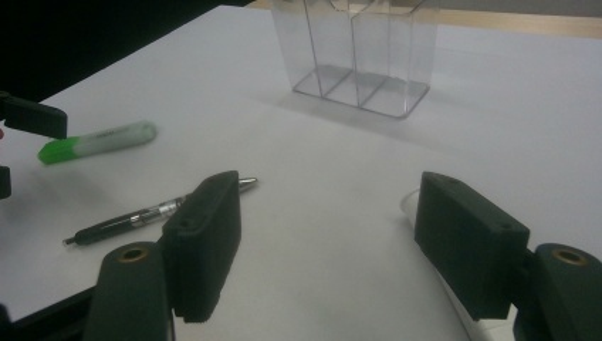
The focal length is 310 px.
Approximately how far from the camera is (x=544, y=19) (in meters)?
0.38

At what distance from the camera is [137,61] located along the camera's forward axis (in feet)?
1.55

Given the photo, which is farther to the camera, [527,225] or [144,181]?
[144,181]

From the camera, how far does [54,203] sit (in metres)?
0.27

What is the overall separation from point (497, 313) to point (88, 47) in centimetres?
81.5

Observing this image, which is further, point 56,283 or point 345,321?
point 56,283

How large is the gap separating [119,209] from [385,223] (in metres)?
0.21

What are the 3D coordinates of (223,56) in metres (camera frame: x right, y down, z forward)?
(-0.106, -0.158, 0.426)

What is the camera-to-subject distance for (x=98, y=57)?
66.8 cm

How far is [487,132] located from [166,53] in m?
0.45

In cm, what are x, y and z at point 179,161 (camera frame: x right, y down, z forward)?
(-11.0, -0.8, 28.1)

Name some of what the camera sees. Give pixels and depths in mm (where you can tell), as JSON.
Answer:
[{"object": "eraser", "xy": [411, 206]}, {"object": "organizer", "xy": [355, 58], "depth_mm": 246}]

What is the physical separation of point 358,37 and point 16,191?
345 mm

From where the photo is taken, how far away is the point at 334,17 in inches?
9.13

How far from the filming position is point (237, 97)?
34.1 cm

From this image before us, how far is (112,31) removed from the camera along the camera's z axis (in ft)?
2.17

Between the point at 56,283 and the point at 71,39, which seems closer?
the point at 56,283

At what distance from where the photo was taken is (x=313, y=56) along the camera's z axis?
0.897 feet
